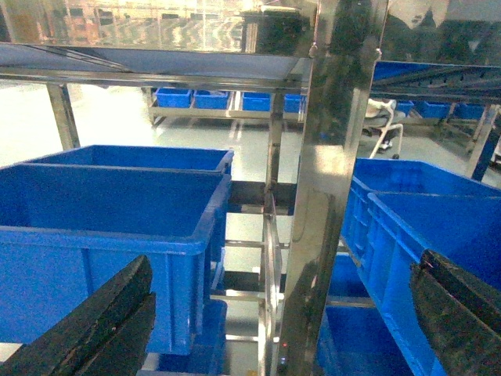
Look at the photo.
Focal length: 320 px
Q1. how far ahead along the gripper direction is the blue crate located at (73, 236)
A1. It's 20.2 cm.

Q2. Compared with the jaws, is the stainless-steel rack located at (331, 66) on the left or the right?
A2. My answer: right.

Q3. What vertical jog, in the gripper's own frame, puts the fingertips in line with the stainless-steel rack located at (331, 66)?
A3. 4.3 cm up relative to the gripper axis.

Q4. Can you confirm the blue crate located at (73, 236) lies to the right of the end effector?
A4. nope

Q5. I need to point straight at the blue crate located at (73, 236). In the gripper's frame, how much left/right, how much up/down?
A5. Shift 21.0 cm left and 14.6 cm down.

